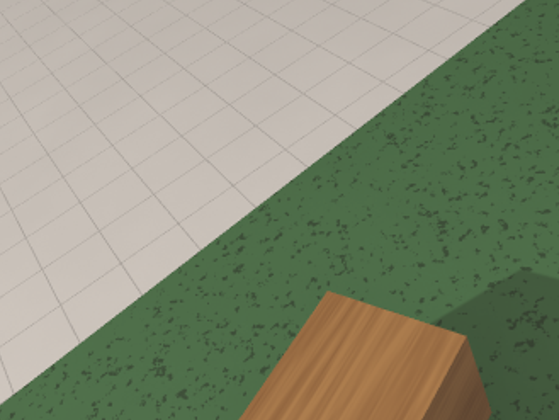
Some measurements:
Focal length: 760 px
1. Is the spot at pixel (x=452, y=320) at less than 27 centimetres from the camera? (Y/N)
Y
